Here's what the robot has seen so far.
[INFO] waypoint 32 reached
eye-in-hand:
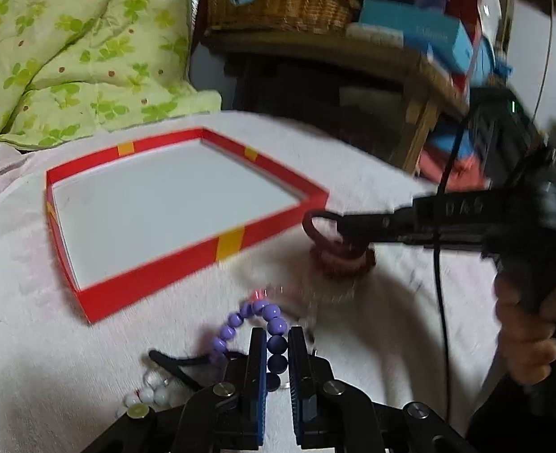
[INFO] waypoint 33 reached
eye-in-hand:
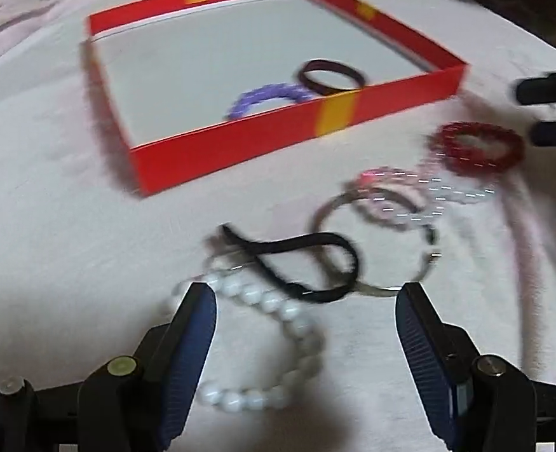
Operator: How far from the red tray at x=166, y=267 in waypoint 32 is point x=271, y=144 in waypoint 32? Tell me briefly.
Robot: Approximately 0.374 meters.
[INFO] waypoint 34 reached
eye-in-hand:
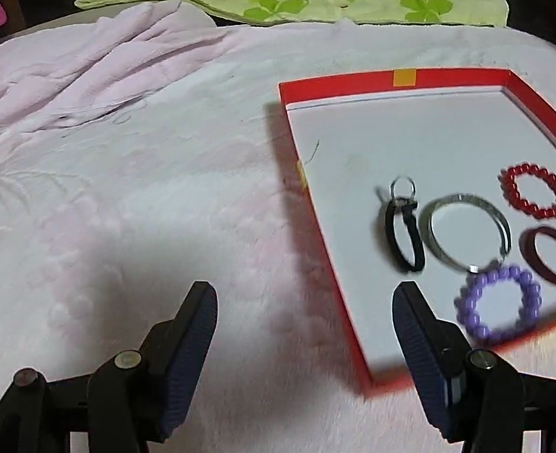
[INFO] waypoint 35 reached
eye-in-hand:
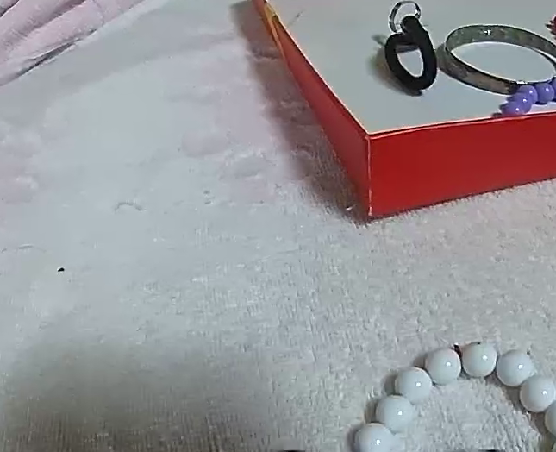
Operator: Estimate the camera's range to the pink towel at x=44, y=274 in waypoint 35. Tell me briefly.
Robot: Around 0.196 meters.
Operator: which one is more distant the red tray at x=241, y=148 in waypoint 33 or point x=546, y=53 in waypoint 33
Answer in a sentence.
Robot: Point x=546, y=53 in waypoint 33 is the farther one.
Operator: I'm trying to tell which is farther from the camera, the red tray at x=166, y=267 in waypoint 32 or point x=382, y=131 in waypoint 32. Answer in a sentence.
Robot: My answer is point x=382, y=131 in waypoint 32.
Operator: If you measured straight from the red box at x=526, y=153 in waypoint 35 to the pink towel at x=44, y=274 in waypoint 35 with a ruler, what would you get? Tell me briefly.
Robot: 0.184 meters
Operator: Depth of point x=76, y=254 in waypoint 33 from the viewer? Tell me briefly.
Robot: Approximately 0.188 meters.
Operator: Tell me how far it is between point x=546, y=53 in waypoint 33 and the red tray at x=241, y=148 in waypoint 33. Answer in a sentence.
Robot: They're about 0.453 meters apart.
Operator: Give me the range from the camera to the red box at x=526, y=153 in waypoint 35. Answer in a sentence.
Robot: Its depth is about 0.165 meters.
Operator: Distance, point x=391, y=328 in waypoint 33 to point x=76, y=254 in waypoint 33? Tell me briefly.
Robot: About 0.161 meters, straight-line.
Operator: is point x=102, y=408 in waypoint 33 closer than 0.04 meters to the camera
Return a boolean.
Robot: false
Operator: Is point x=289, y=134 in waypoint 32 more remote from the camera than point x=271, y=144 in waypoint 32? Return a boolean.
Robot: true
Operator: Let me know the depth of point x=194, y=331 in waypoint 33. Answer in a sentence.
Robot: The camera is 0.102 meters from point x=194, y=331 in waypoint 33.
